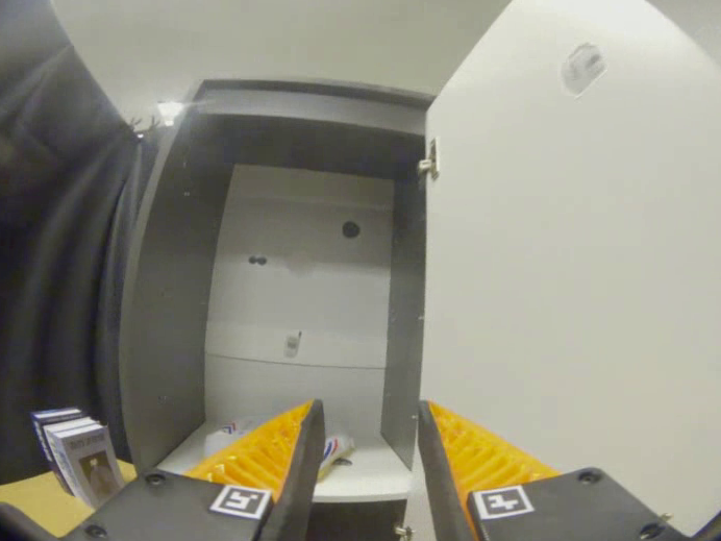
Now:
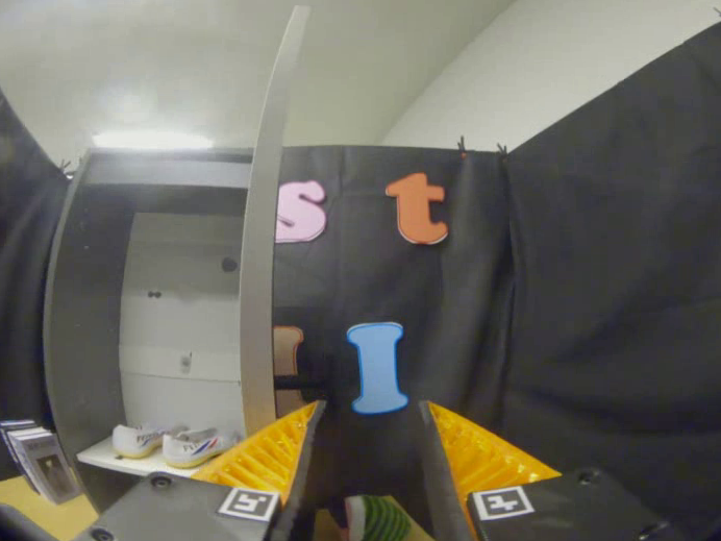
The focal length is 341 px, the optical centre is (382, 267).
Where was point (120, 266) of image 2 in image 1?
[214, 225]
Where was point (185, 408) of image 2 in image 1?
[287, 399]
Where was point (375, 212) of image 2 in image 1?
hidden
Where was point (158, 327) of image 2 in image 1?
[259, 301]
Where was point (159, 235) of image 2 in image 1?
[265, 191]
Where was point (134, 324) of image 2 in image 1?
[228, 297]
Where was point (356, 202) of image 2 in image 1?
hidden
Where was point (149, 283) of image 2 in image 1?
[251, 247]
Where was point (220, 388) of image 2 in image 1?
[333, 375]
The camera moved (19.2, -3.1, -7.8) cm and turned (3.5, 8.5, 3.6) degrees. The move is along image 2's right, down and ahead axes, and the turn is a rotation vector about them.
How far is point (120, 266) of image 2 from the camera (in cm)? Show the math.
In image 1: (214, 225)
Lens distortion: too large to triangulate
Estimated depth ≈ 60.2 cm
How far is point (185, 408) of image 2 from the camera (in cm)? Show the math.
In image 1: (287, 399)
Lens distortion: too large to triangulate
Estimated depth ≈ 59.8 cm
